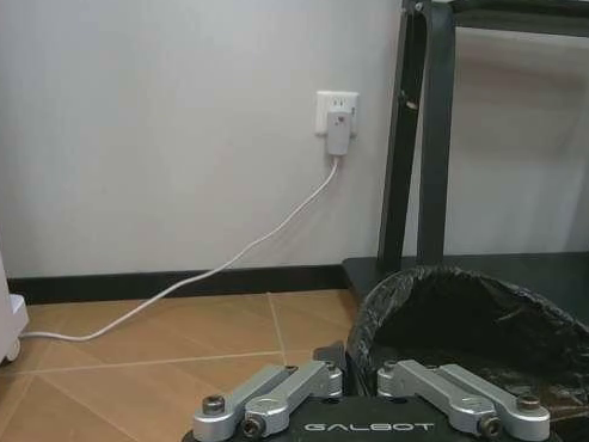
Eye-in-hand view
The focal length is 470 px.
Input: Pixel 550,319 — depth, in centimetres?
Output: 26.6 centimetres.
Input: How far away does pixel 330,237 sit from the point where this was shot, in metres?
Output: 1.034 metres.
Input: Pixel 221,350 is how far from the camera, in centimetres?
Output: 83.7 centimetres.
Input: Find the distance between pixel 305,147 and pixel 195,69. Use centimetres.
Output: 25.0 centimetres.
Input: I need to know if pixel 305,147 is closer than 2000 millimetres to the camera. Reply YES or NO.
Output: YES.
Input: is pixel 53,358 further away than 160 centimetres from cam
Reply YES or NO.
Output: NO.
